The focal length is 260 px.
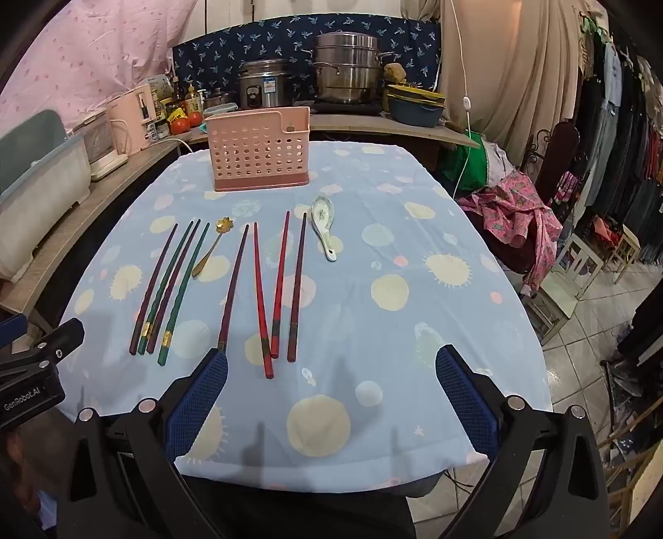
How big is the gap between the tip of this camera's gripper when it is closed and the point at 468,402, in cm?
7.2

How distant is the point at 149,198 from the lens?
43.8 centimetres

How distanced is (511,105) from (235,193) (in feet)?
4.62

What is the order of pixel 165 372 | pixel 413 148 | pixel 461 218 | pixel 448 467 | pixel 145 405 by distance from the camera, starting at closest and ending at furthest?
1. pixel 145 405
2. pixel 448 467
3. pixel 165 372
4. pixel 461 218
5. pixel 413 148

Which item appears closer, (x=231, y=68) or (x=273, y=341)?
(x=273, y=341)

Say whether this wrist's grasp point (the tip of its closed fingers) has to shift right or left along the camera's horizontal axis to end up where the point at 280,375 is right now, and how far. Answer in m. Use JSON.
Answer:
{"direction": "left", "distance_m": 0.049}

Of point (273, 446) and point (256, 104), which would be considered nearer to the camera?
point (273, 446)

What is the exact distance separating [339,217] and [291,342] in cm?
21.5

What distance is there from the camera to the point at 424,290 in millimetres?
291

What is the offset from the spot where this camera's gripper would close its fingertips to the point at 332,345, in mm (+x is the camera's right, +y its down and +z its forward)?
(-2, 27, 111)

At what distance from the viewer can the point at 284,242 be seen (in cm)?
34.0

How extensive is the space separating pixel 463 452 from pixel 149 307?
0.37 m

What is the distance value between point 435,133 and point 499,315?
78.2 centimetres

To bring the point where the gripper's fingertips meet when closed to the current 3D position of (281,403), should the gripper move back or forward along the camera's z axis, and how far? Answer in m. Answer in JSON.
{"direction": "forward", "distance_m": 0.068}

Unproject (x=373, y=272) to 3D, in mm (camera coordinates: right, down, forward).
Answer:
(49, -7, 308)

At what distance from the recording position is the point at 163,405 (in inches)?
2.52

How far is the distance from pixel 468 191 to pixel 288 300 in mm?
1021

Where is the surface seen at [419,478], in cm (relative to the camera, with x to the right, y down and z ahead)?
(7.4, 17.1, 16.1)

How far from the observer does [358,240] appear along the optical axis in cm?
34.9

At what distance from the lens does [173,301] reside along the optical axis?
0.27m

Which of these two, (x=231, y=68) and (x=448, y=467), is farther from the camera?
(x=231, y=68)

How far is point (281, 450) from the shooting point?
17.0cm

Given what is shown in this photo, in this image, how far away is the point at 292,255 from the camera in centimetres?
32.5

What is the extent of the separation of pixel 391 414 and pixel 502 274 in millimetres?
263

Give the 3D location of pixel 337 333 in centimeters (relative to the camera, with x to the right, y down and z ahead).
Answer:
(0.5, 5.4, 24.9)

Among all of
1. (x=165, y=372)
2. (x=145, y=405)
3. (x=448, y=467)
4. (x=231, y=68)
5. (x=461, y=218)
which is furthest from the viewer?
(x=231, y=68)

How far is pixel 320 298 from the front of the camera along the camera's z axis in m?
0.28
